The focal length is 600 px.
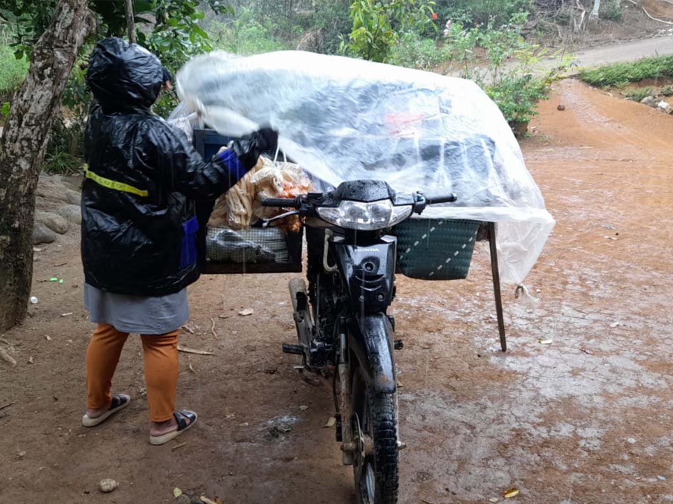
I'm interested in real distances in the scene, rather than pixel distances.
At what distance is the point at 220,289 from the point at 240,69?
95.4 inches

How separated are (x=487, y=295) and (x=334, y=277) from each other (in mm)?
2539

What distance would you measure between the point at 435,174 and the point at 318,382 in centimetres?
138

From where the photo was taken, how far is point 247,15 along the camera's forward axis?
19.1 meters

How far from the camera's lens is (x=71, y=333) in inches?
155

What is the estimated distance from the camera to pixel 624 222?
6.91 m

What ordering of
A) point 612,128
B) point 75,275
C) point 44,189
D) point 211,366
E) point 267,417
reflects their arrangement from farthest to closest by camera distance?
point 612,128 > point 44,189 > point 75,275 > point 211,366 > point 267,417

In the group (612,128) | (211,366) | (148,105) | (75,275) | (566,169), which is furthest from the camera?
(612,128)

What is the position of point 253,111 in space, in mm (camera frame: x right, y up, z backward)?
(-365, 618, -2660)

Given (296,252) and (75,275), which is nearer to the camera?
(296,252)

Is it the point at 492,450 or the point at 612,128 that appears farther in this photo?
the point at 612,128

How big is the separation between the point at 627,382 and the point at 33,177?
3.64 meters

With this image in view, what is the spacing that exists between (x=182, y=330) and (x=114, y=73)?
2182 mm

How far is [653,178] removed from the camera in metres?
9.33

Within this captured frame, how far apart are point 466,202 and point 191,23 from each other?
3.52 m

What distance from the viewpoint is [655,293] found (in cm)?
477

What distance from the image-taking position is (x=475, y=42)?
49.1 feet

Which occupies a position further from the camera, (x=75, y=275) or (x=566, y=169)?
(x=566, y=169)

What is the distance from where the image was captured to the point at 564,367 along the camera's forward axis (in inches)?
142

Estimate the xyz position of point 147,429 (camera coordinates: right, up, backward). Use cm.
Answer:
(-91, -86, -292)

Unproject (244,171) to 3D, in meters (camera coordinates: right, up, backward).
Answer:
(-0.35, 0.31, -2.30)

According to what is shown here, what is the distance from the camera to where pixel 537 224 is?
314 centimetres

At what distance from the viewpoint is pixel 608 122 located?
15.5m
